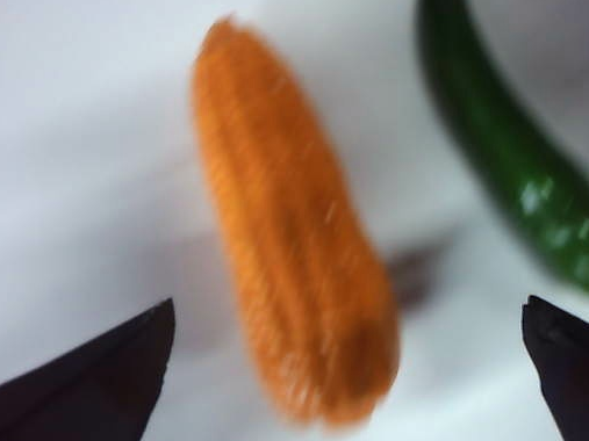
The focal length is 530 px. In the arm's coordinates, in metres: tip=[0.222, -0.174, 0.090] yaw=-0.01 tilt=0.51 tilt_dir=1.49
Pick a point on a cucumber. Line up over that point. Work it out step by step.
Cucumber: pixel (516, 163)
Spot straight below the gripper: (347, 313)
Gap right in the image ≈ 0.060 m
Gap up in the image ≈ 0.050 m
Image right, in the arm's axes = (cos(yaw), sin(yaw)) = (cos(-0.01), sin(-0.01)) = (1.000, -0.010)
Image up, in the arm's axes = (-sin(yaw), cos(yaw)) = (0.010, 1.000)
Move = gap right × image right + gap up × image up = 0.060 × (1.000, -0.010) + 0.050 × (0.010, 1.000) = (0.060, 0.049) m
Target = tip + move = (0.222, -0.174) + (0.060, 0.049) = (0.282, -0.125) m
Distance to move = √(0.060² + 0.049²) = 0.077 m
Lined up before the move (within 0.02 m)? 0.077 ≥ 0.02, so no
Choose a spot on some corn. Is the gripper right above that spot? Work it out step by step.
Corn: pixel (295, 277)
Spot straight below the gripper: (347, 313)
Gap right in the image ≈ -0.015 m
Gap up in the image ≈ 0.010 m
Image right, in the arm's axes = (cos(yaw), sin(yaw)) = (cos(-0.01), sin(-0.01)) = (1.000, -0.010)
Image up, in the arm's axes = (-sin(yaw), cos(yaw)) = (0.010, 1.000)
Move = gap right × image right + gap up × image up = -0.015 × (1.000, -0.010) + 0.010 × (0.010, 1.000) = (-0.015, 0.010) m
Target = tip + move = (0.222, -0.174) + (-0.015, 0.010) = (0.207, -0.164) m
Distance to move = √((-0.015)² + 0.010²) = 0.018 m
Lined up (within 0.02 m)? 0.018 < 0.02, so yes
